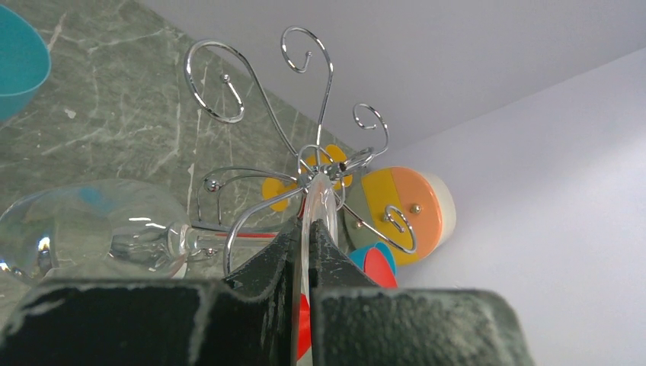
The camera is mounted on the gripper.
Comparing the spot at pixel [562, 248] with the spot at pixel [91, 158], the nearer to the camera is the spot at pixel [91, 158].
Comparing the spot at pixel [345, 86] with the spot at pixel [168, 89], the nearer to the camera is the spot at pixel [168, 89].
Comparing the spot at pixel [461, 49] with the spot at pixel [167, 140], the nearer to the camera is the spot at pixel [167, 140].
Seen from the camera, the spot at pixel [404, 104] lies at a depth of 88 centimeters.
